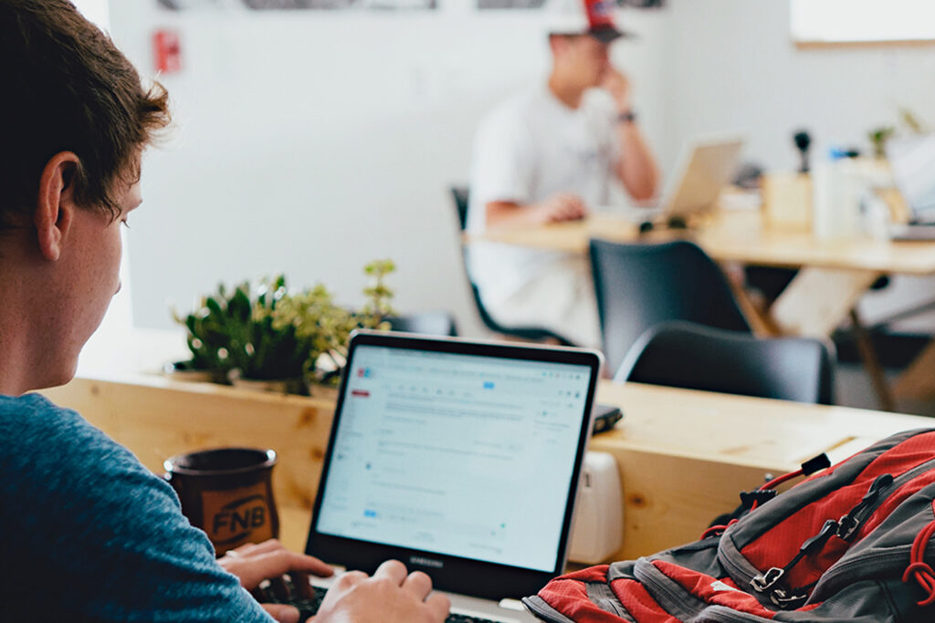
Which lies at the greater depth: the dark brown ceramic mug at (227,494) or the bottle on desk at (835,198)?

bottle on desk

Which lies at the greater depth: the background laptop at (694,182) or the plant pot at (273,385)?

background laptop

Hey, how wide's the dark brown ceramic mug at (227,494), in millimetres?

110

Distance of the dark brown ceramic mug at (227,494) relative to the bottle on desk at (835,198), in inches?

82.4

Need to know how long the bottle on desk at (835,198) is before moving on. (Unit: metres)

0.197

